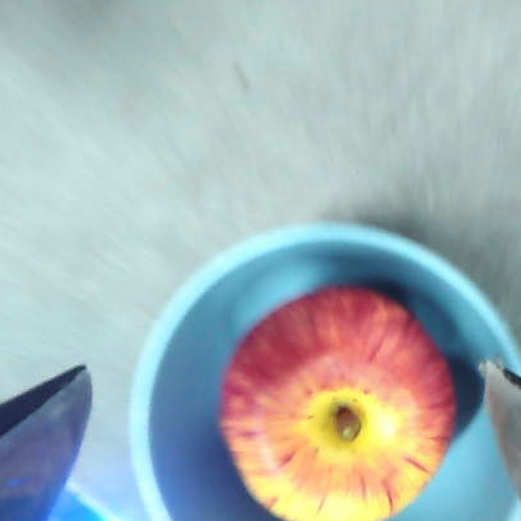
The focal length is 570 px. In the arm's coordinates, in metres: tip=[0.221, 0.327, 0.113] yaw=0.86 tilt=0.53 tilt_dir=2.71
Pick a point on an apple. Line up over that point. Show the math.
Apple: at (339, 406)
Spot straight below the gripper: (321, 392)
Gap right in the picture: about 0.005 m
Gap up in the picture: about -0.005 m
Picture right, in the arm's axes = (cos(yaw), sin(yaw)) = (cos(0.86), sin(0.86)) = (0.652, 0.758)
Picture up, in the arm's axes = (-sin(yaw), cos(yaw)) = (-0.758, 0.652)
Move = gap right * picture right + gap up * picture up = 0.005 * (0.652, 0.758) + (-0.005) * (-0.758, 0.652) = (0.007, 0.001) m
Goal = tip + move = (0.221, 0.327) + (0.007, 0.001) = (0.228, 0.328) m
Distance to move = sqrt(0.007^2 + 0.001^2) = 0.007 m
Lined up to begin with (within 0.02 m)? 0.007 < 0.02, so yes
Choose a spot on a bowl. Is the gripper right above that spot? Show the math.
Bowl: at (185, 399)
Spot straight below the gripper: (321, 392)
Gap right in the picture: about -0.052 m
Gap up in the picture: about -0.006 m
Picture right, in the arm's axes = (cos(yaw), sin(yaw)) = (cos(0.86), sin(0.86)) = (0.652, 0.758)
Picture up, in the arm's axes = (-sin(yaw), cos(yaw)) = (-0.758, 0.652)
Move = gap right * picture right + gap up * picture up = -0.052 * (0.652, 0.758) + (-0.006) * (-0.758, 0.652) = (-0.029, -0.043) m
Goal = tip + move = (0.221, 0.327) + (-0.029, -0.043) = (0.192, 0.284) m
Distance to move = sqrt((-0.029)^2 + (-0.043)^2) = 0.052 m
Lined up (within 0.02 m)? 0.052 >= 0.02, so no
